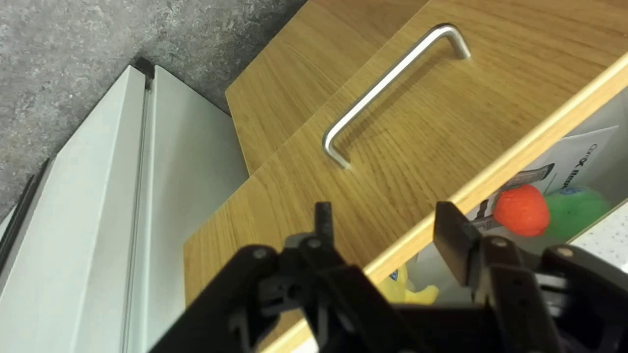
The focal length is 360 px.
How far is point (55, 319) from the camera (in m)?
0.304
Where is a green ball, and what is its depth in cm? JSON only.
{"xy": [576, 204], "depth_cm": 39.1}
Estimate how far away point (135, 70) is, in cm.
74.4
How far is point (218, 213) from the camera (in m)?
0.327
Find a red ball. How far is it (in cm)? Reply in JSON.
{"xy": [522, 212], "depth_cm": 37.6}
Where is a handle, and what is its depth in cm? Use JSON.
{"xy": [443, 30], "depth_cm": 20.6}
